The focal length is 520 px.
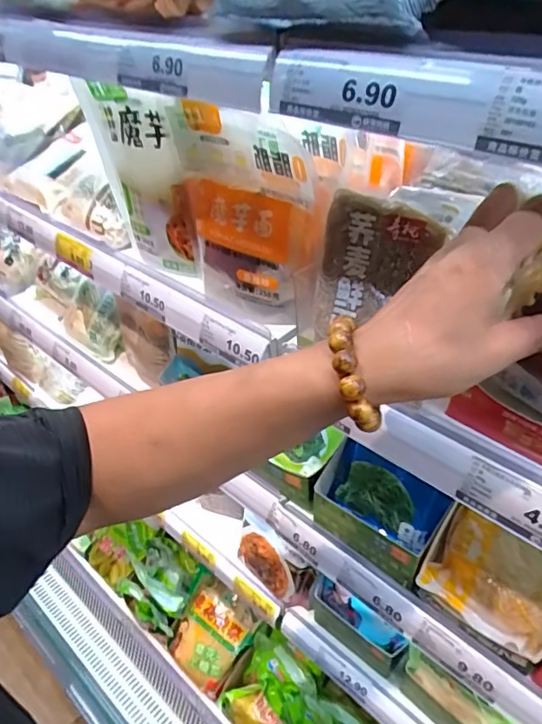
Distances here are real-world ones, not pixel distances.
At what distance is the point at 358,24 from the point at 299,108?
56mm

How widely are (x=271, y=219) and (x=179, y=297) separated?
16.4 centimetres

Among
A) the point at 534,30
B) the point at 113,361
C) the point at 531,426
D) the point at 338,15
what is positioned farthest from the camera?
the point at 113,361

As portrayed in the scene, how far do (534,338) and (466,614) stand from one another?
339mm

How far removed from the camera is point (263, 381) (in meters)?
0.324

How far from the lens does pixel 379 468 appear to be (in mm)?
572

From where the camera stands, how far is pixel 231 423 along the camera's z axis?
1.077ft

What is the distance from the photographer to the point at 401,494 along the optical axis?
560 millimetres

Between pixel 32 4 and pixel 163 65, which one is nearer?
pixel 163 65

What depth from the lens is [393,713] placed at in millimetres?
710

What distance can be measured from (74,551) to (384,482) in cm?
93.0

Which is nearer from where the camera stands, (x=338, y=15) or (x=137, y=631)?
(x=338, y=15)

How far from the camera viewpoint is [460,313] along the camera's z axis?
27.5 centimetres

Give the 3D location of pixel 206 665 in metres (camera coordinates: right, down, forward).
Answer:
(-0.124, 0.579, 0.981)

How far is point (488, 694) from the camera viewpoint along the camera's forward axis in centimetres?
50.2

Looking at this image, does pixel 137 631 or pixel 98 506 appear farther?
pixel 137 631

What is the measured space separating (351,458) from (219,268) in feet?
0.853

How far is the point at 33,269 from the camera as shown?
1.114 meters

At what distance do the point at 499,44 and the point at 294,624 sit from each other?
80.5 cm

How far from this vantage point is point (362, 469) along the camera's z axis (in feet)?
1.910

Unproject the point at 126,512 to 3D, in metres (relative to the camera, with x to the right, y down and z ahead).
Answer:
(-0.105, 0.109, 0.374)

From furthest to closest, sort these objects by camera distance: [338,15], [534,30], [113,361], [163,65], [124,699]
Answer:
[124,699]
[113,361]
[163,65]
[338,15]
[534,30]

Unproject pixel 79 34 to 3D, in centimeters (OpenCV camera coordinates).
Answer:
(-18.4, -31.5, 49.6)
